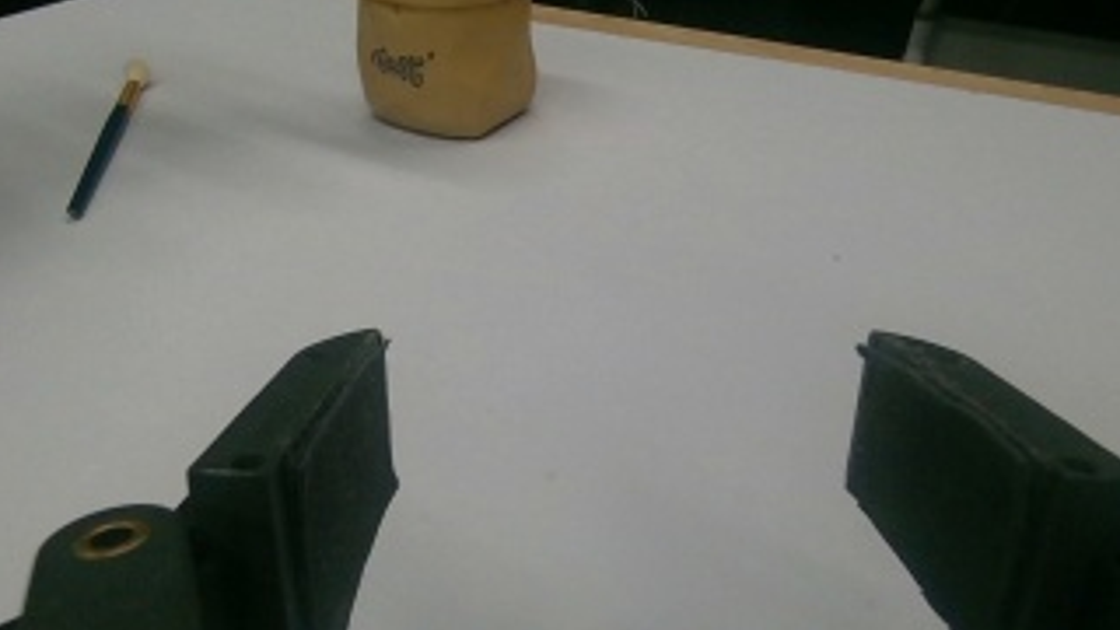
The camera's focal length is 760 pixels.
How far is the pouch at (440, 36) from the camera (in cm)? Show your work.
Real size ≈ 7.7 cm
Edge pixels: (358, 36), (530, 36)
Size in the image = 530 - 358 = 172 px
Depth = focal length · real size / size in the image = 760 · 7.7 / 172 = 34.0 cm
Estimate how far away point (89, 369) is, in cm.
23.1
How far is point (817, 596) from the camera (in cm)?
16.5
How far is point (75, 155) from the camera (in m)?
0.35
